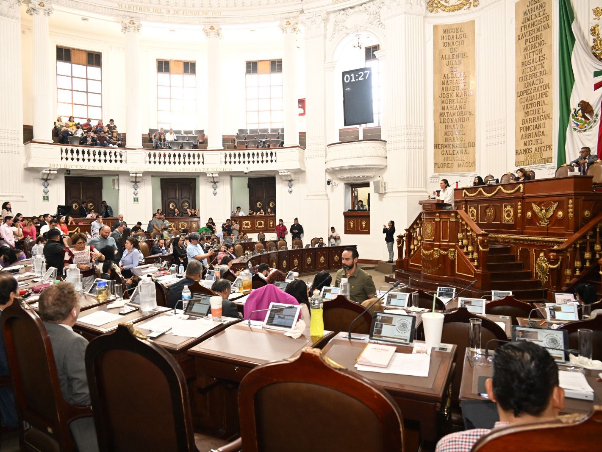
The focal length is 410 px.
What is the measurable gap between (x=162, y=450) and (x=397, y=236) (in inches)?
435

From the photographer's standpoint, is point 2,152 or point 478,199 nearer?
point 478,199

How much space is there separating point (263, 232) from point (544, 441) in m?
16.7

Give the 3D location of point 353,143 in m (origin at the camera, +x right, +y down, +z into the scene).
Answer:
(1.93, -3.06, 15.41)

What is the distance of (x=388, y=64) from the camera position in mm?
15329

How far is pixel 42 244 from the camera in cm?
814

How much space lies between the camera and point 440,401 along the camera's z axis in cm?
199

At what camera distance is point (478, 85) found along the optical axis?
14.1 m

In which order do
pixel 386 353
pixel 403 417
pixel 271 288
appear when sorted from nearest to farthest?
pixel 403 417 → pixel 386 353 → pixel 271 288

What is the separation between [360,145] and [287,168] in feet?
10.8

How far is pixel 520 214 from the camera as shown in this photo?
8546 millimetres

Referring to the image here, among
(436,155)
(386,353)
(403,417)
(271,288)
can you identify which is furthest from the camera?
(436,155)

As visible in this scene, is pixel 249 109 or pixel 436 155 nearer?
pixel 436 155

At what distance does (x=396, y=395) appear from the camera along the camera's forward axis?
207 cm

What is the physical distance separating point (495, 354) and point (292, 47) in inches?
690

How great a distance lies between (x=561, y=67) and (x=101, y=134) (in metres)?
15.9

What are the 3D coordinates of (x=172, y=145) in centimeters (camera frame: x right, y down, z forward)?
(-545, -341, 1740)

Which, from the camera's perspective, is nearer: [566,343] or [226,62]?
[566,343]

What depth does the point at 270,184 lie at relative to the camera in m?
19.4

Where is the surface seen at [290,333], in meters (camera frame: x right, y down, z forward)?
(-0.07, 0.78, 2.97)

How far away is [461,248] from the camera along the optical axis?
8.82 meters

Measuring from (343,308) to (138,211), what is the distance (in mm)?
15234

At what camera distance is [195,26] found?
1752 centimetres
